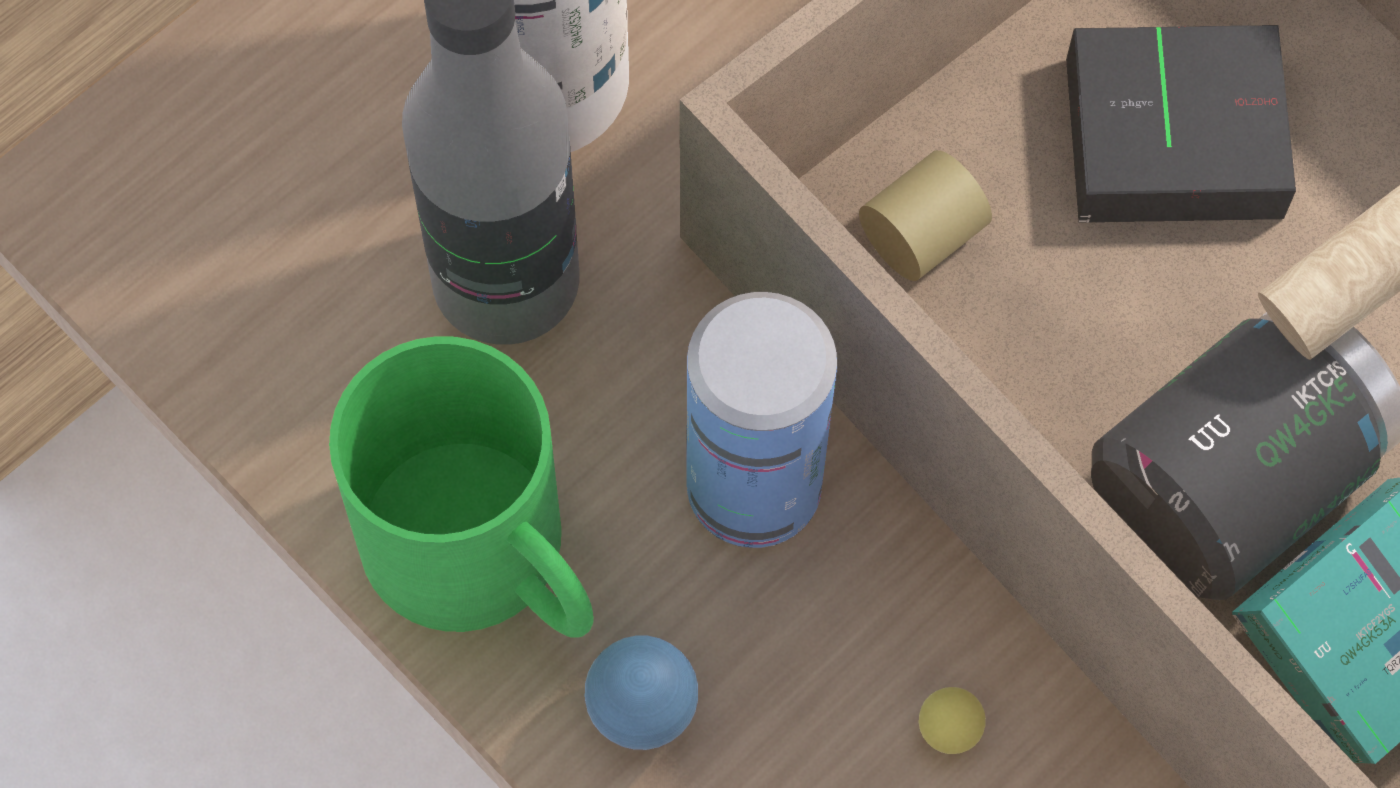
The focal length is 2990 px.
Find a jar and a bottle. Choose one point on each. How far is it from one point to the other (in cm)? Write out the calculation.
Jar: at (1247, 451), depth ≈ 110.0 cm
Bottle: at (492, 176), depth ≈ 106.6 cm
Gap across the image ≈ 29.2 cm
Depth gap = 110.0 - 106.6 = 3.4 cm
Distance = sqrt(gap across the image^2 + depth gap^2) = sqrt(29.2^2 + 3.4^2) = 29.4 cm
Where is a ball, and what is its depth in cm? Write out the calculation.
Position in the image: (641, 692)
Edge pixels: (641, 636), (641, 749)
Span in pixels = 749 - 636 = 113 px
Real span ≈ 4.2 cm
Depth = focal length * real span / span in pixels = 2990 * 4.2 / 113 = 111.1 cm
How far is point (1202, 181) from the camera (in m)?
1.195
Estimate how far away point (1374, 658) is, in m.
1.112
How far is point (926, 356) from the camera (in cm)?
106.9
